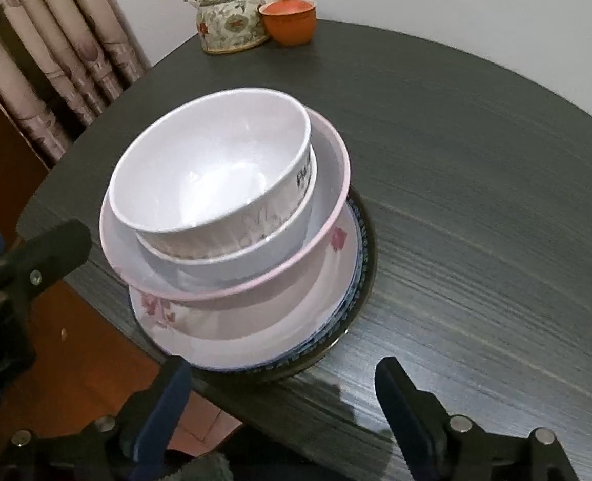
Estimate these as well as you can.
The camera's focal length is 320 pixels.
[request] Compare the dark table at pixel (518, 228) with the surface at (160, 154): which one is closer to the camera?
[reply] The surface at (160, 154).
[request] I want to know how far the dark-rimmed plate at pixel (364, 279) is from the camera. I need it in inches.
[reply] About 8.0 inches.
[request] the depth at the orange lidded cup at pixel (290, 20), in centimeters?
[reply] About 38.8 centimeters.
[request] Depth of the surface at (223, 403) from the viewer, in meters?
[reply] About 0.203 meters.
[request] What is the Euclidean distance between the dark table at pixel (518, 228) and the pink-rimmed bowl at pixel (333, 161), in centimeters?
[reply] About 20.5 centimeters.
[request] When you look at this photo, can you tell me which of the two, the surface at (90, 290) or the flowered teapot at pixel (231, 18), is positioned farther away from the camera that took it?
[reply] The flowered teapot at pixel (231, 18).
